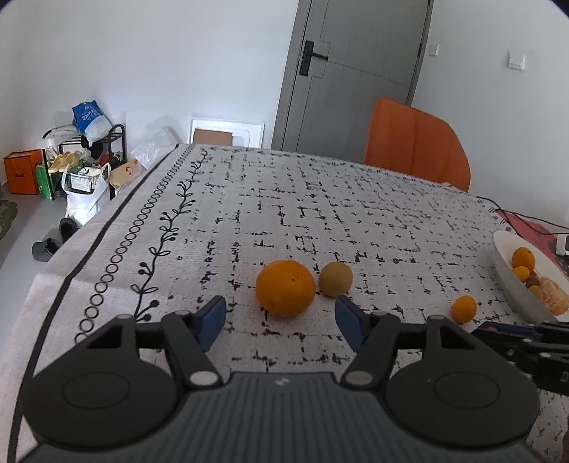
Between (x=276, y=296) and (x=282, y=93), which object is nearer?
(x=276, y=296)

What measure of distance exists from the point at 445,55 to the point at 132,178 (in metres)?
2.062

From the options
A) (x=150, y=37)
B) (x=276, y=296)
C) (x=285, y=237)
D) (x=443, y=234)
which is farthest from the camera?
(x=150, y=37)

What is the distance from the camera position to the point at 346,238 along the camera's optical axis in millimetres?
259

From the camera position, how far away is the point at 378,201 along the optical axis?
1.155 ft

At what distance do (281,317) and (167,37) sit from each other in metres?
1.724

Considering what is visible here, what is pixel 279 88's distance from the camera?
1.423 metres

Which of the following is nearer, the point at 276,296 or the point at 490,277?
the point at 276,296

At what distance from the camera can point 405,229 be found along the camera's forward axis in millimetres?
300

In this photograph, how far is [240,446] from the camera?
0.125ft

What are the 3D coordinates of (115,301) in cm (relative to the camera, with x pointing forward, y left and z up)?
(15.0, 11.3, -4.3)

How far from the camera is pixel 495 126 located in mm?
840

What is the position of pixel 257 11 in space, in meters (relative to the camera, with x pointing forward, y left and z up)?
(1.114, 0.148, 1.318)

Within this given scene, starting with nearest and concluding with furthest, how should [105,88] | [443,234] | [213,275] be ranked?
[213,275], [443,234], [105,88]

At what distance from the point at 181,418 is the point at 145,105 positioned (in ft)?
5.917

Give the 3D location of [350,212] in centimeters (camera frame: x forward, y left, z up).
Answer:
(31.1, -8.1, 3.1)

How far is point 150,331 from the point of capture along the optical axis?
0.083 meters

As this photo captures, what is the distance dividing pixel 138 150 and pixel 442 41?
1979 millimetres

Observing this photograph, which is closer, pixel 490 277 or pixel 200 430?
pixel 200 430

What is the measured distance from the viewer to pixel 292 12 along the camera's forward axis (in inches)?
44.55

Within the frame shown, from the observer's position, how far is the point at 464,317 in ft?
0.603

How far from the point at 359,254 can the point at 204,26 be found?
162.8 centimetres

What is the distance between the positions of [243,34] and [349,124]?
890 mm
